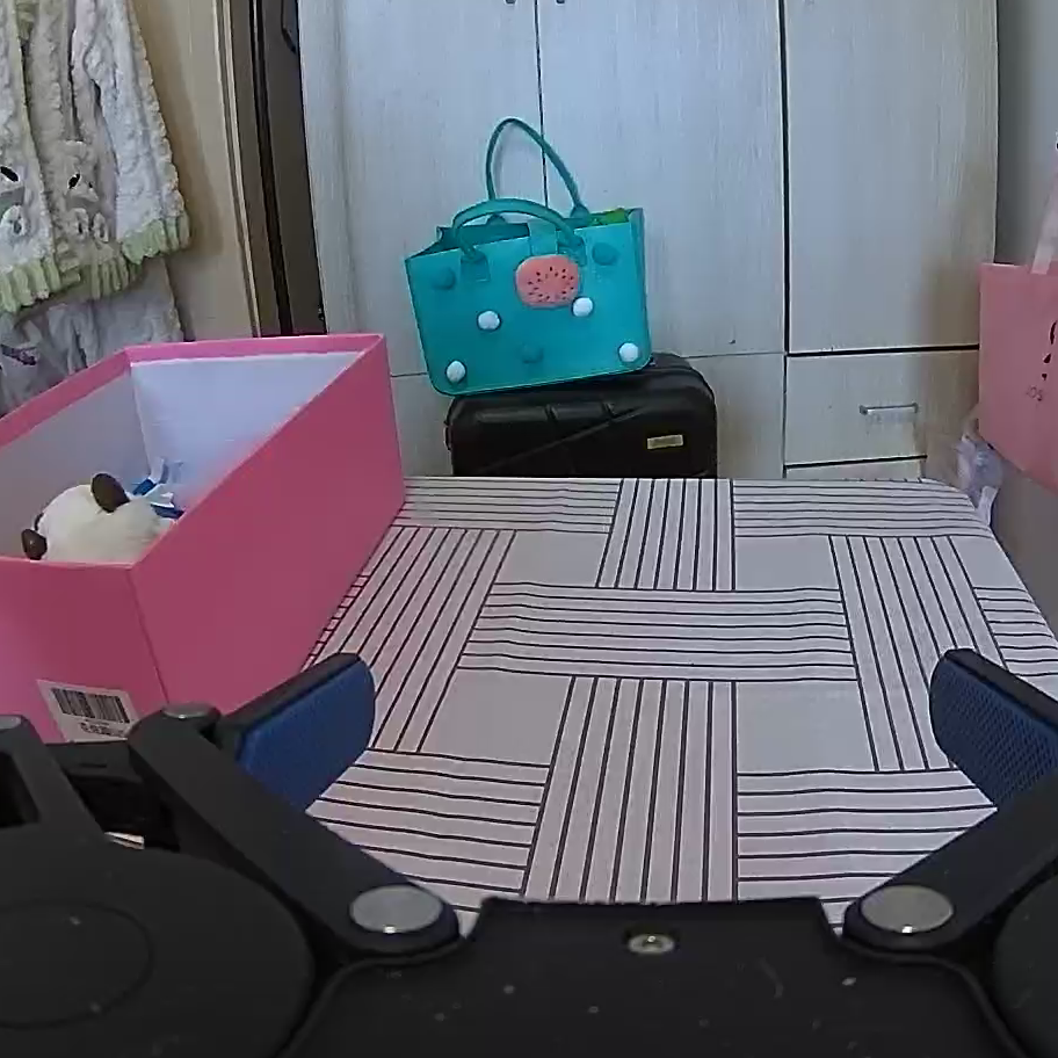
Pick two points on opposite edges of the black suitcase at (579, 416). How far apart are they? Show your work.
True span ≈ 33.9 cm
Edge pixels: (446, 416), (716, 416)
Span in the image = 716 - 446 = 270 px
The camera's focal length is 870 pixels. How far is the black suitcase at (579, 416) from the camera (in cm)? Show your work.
Distance from the camera = focal length × true span / span in the image = 870 × 33.9 / 270 = 109.2 cm
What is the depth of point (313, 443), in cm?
38.0
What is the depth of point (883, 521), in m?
0.489
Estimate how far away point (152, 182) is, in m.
1.058
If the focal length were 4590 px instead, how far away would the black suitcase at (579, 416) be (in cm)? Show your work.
Distance from the camera = focal length × true span / span in the image = 4590 × 33.9 / 270 = 576.3 cm
